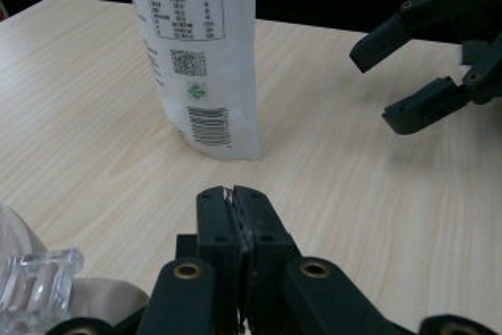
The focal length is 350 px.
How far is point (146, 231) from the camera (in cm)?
21.2
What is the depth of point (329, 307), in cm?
6.1
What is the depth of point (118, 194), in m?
0.236
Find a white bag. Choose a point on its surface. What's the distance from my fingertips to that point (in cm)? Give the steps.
Where the fingertips would meet: at (231, 213), depth ≈ 11.4 cm
White bag: at (197, 30), depth ≈ 17.8 cm
Forward = object depth - fingertip depth = 17.8 - 11.4 = 6.4 cm
Right of the fingertips ≈ -1.2 cm
Down from the fingertips ≈ -9.0 cm
Distance = √(forward² + right² + down²) = √(6.4² + (-1.2)² + (-9.0)²) = 11.1 cm
